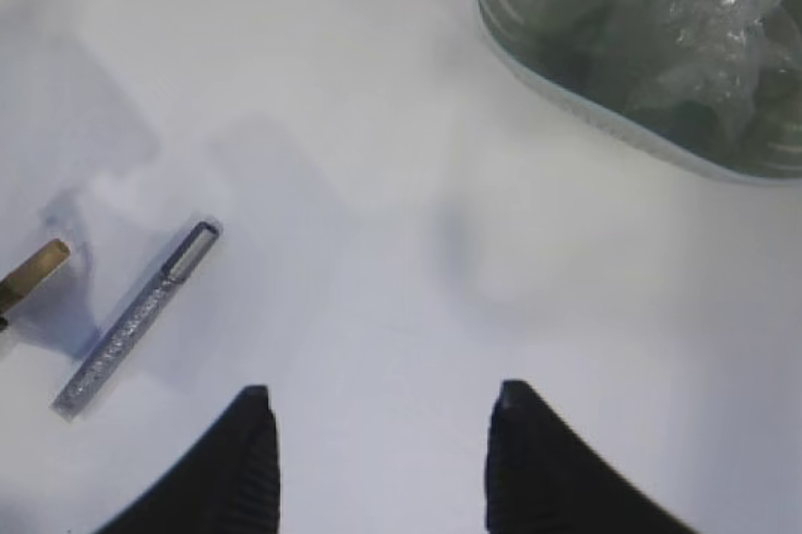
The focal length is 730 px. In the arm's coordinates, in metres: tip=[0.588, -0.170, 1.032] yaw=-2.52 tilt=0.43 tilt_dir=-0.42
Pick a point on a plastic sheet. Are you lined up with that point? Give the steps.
Plastic sheet: at (721, 15)
Going straight down, the gripper lands at: (479, 274)
Offset right in the picture ≈ 0.097 m
Offset up in the picture ≈ 0.108 m
Picture right, in the arm's axes = (cos(yaw), sin(yaw)) = (cos(-2.52), sin(-2.52)) = (-0.813, -0.582)
Picture up, in the arm's axes = (-sin(yaw), cos(yaw)) = (0.582, -0.813)
Move = offset right * picture right + offset up * picture up = 0.097 * (-0.813, -0.582) + 0.108 * (0.582, -0.813) = (-0.016, -0.144) m
Goal = tip + move = (0.588, -0.170) + (-0.016, -0.144) = (0.572, -0.314) m
Length of the move = sqrt((-0.016)^2 + (-0.144)^2) = 0.145 m
Lined up (within 0.02 m)? 0.145 >= 0.02, so no
